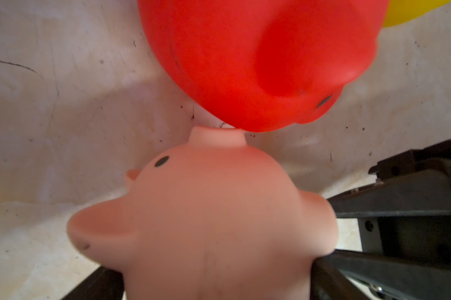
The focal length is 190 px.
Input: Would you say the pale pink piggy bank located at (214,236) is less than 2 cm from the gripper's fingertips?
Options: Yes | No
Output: No
